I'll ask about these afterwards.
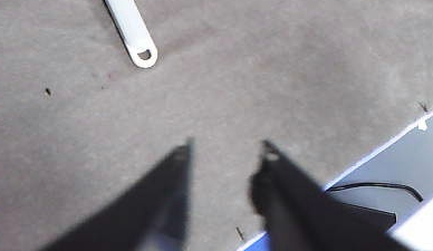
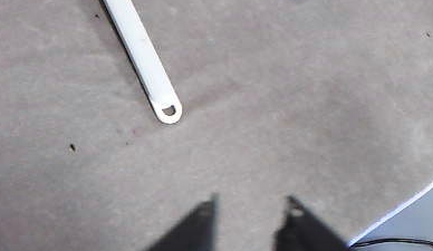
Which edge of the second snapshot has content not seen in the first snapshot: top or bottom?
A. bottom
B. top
B. top
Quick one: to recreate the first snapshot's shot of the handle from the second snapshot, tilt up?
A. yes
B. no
B. no
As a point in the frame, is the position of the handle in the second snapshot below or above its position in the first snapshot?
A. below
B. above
A. below
